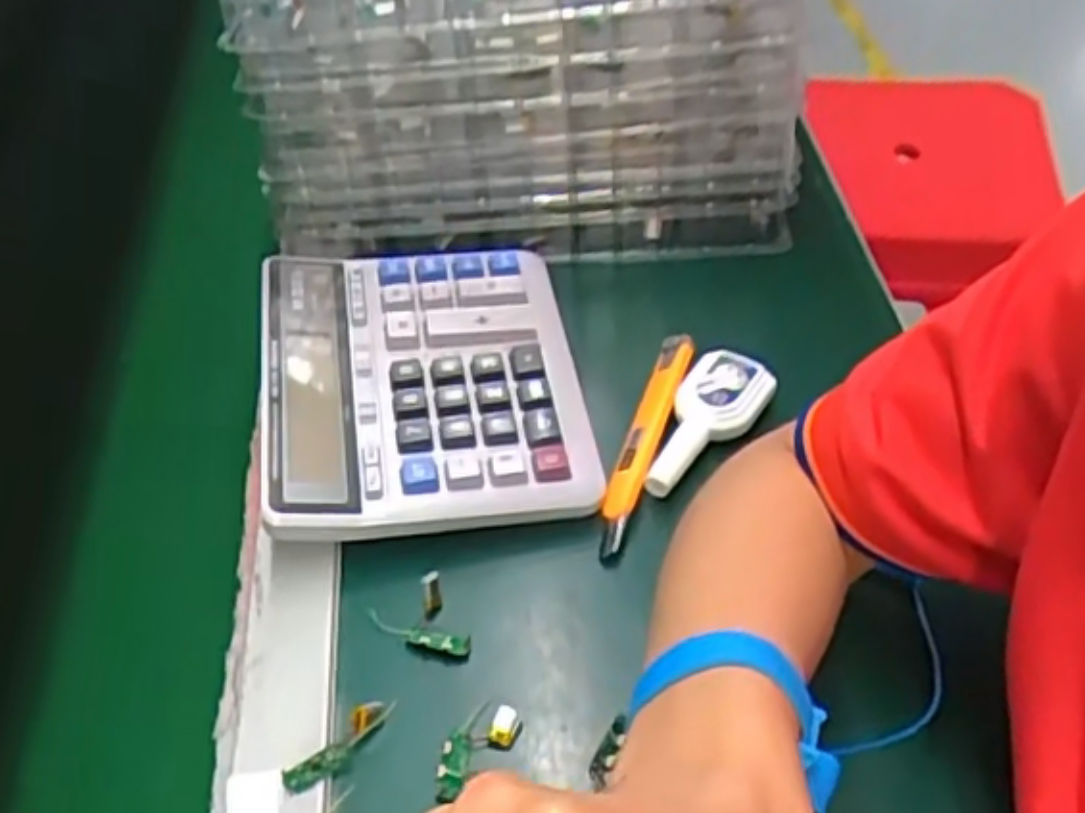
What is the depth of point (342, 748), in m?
0.426
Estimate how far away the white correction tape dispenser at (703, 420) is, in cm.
52.3
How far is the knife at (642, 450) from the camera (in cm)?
52.5
